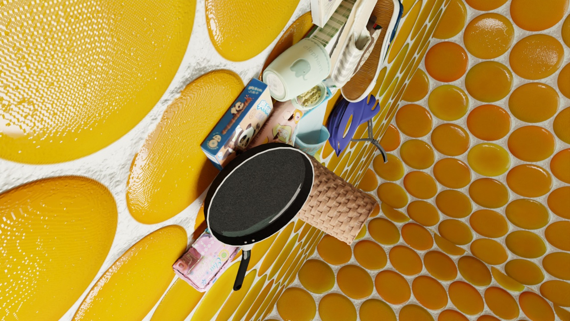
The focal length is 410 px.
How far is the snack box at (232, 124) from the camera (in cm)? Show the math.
Edge pixels: (267, 86), (210, 160)
Actual span ≈ 16.1 cm
Span in pixels = sqrt((267 - 210)^2 + (160 - 86)^2) = 93 px
Distance from the camera = focal length * actual span / span in pixels = 410 * 16.1 / 93 = 71.0 cm
